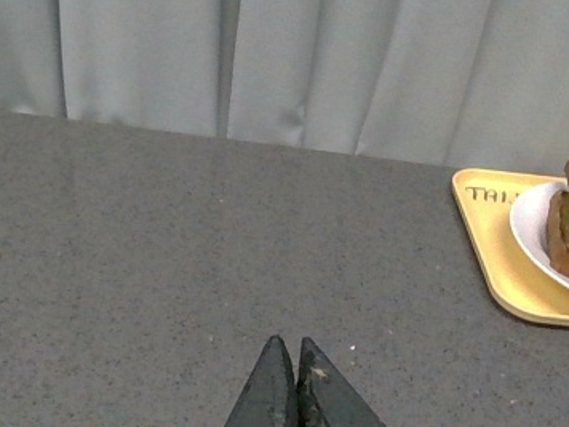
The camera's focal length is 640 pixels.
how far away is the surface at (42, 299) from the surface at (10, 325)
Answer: Looks like 33 mm.
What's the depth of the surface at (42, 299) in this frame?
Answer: Estimated at 454 mm.
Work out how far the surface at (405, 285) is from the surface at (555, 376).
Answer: 126 mm or so.
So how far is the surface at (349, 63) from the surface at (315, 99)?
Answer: They're about 51 mm apart.
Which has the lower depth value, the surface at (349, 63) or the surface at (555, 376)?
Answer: The surface at (555, 376) is the nearer one.
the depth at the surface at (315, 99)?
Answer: 681 mm from the camera.
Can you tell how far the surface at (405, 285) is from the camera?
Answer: The depth is 526 mm.
